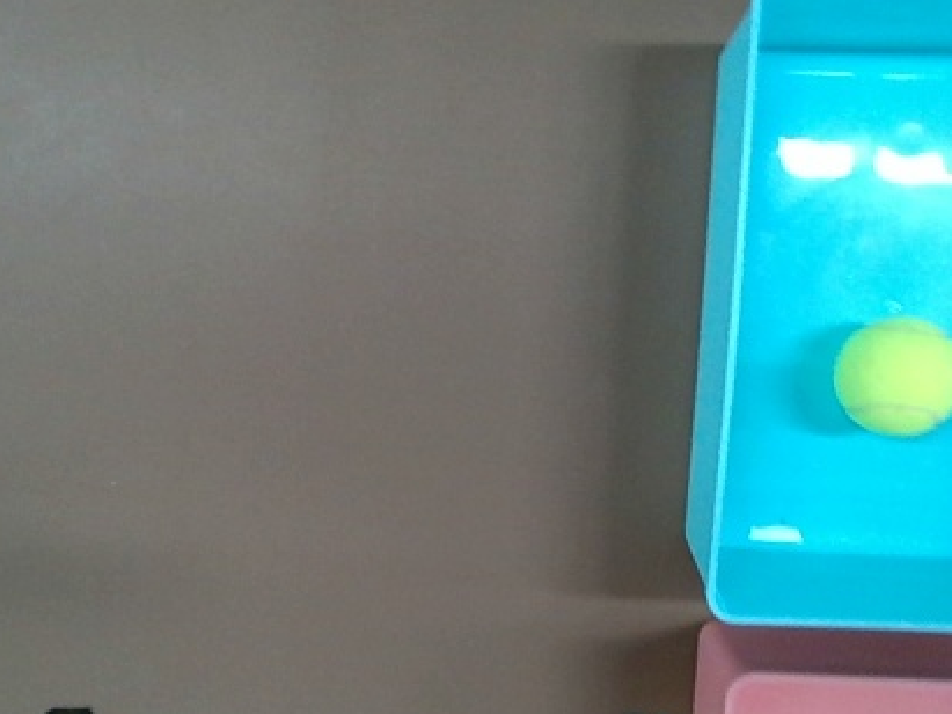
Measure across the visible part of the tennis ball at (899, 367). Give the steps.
Real size ~ 6.5 cm
Edge pixels: (899, 318), (899, 436)
Size in the image = 436 - 318 = 118 px
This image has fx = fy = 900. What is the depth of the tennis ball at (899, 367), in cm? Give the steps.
Depth = focal length * real size / size in the image = 900 * 6.5 / 118 = 49.6 cm
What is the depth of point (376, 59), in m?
0.525
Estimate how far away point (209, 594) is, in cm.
58.1
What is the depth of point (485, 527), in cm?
56.2
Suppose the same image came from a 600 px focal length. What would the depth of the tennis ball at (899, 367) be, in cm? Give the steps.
Depth = focal length * real size / size in the image = 600 * 6.5 / 118 = 33.1 cm
